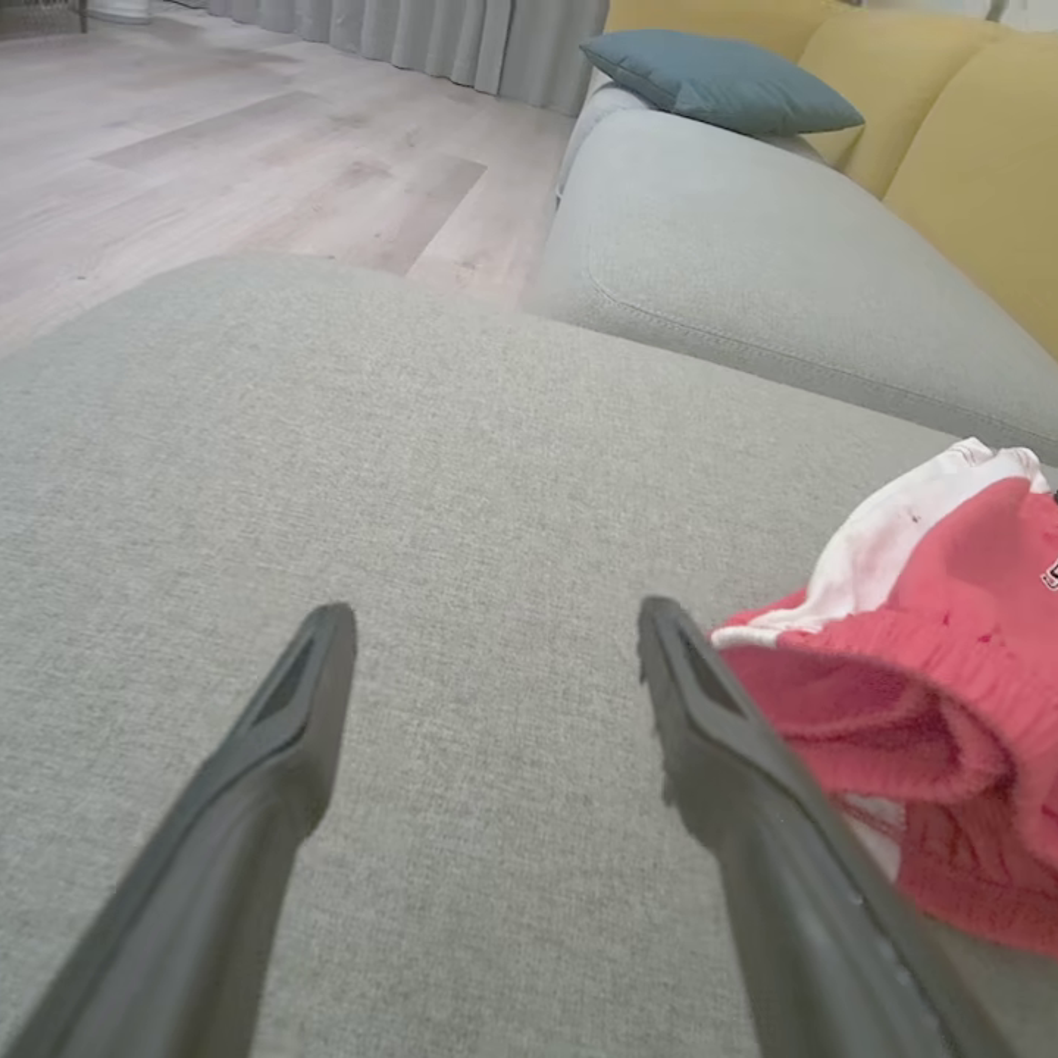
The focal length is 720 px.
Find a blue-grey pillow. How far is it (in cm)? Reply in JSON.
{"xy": [710, 78], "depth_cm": 143.3}
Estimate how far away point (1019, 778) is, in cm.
14.4
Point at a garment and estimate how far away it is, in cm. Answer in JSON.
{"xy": [1011, 685], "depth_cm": 14.5}
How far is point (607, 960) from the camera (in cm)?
16.5
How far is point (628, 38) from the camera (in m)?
1.596
